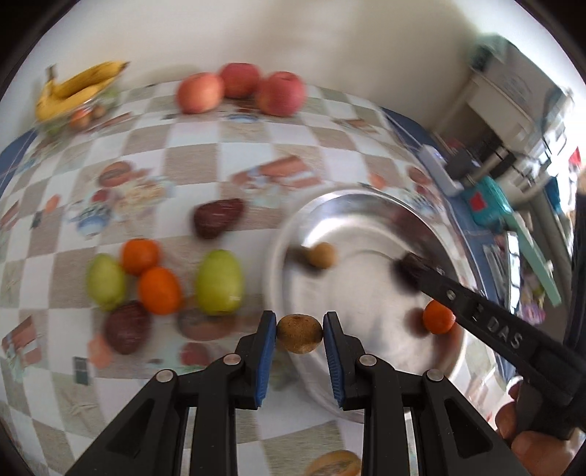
**Question:** Report the depth value at the small brown fruit @ (299, 333).
**Answer:** 11.4 centimeters.

**Question:** Tell me how far into the scene pixel (236, 359) sits, measured from the camera.
**Answer:** 7.4 centimeters.

**Question:** Distance from camera: which is greater, pixel (169, 295) or pixel (377, 256)?
**Answer:** Pixel (377, 256).

**Question:** What is the direct line distance between pixel (236, 359) and the small brown fruit @ (299, 333)?
**Answer:** 4.6 centimeters.

**Question:** From where this photo was taken, how far away is pixel (390, 384)?
**Answer:** 6.0 centimeters.

**Question:** How far are pixel (466, 250) and pixel (308, 119) from each other?
**Answer:** 34.3 centimeters.

